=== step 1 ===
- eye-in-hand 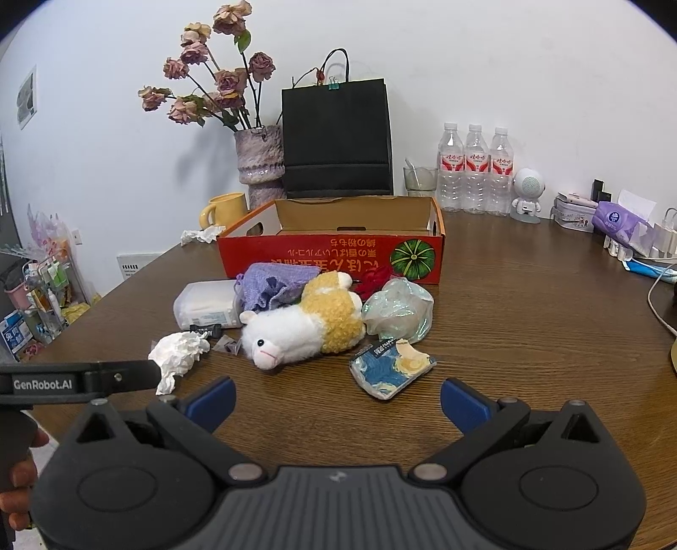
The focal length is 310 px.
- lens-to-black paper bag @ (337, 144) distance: 66.1 cm
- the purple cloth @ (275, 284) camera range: 32.2 cm
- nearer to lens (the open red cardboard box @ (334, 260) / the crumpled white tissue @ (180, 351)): the crumpled white tissue
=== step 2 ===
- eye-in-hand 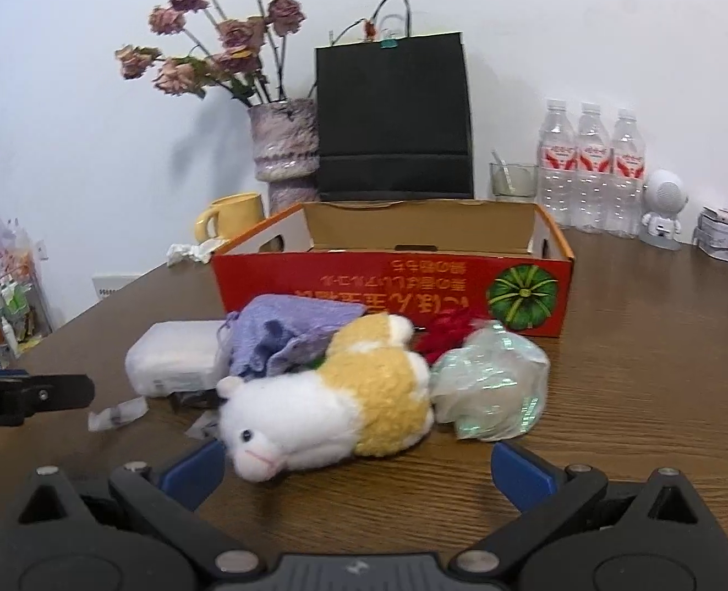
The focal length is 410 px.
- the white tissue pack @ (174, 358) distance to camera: 27.5 cm
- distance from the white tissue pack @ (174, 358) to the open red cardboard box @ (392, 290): 18.4 cm
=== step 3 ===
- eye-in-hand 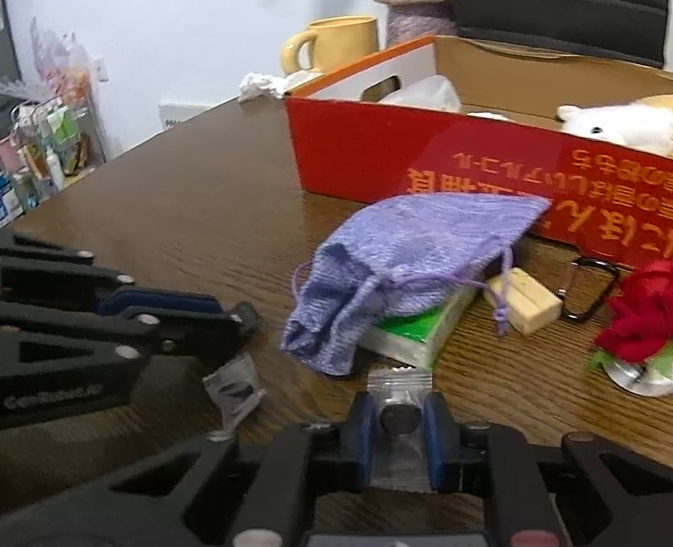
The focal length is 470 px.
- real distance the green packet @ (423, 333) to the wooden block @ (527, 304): 5.3 cm
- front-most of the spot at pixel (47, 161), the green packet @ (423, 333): the green packet @ (423, 333)
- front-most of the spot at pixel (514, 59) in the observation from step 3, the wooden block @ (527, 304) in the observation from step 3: the wooden block @ (527, 304) in the observation from step 3
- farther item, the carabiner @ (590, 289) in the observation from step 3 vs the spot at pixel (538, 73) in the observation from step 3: the spot at pixel (538, 73) in the observation from step 3
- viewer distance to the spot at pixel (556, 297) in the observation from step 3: 19.6 cm
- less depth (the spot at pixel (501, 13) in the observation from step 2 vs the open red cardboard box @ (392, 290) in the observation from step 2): the open red cardboard box @ (392, 290) in the observation from step 2
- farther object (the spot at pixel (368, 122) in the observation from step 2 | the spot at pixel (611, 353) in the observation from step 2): the spot at pixel (368, 122) in the observation from step 2
